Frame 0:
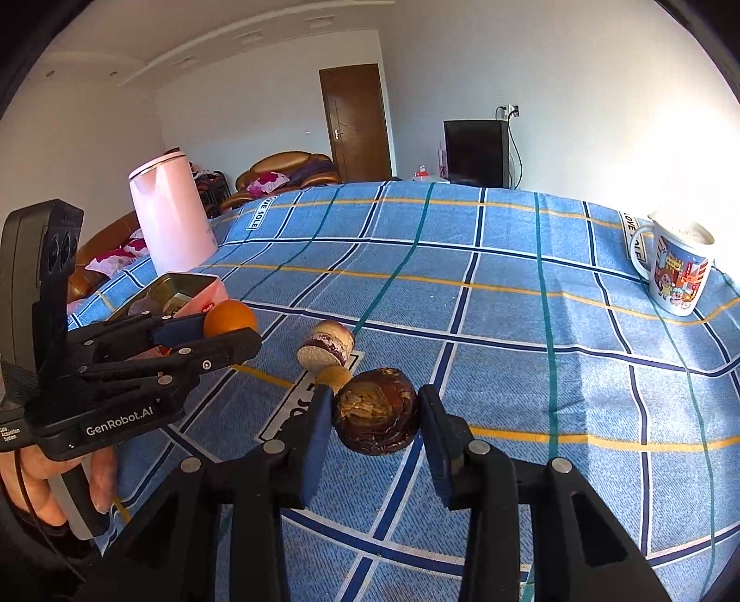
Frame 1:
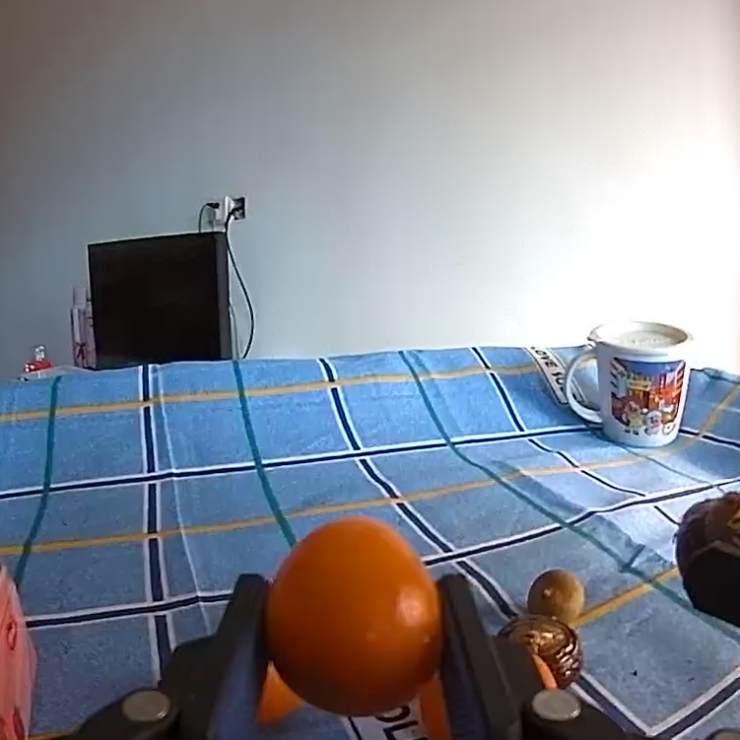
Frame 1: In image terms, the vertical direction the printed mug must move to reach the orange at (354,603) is down.
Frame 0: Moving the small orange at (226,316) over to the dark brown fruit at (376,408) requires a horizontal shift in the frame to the right.
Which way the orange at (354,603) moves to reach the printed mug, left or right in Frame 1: right.
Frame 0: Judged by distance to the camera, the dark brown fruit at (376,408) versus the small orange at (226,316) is closer.
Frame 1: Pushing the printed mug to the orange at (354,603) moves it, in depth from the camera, closer
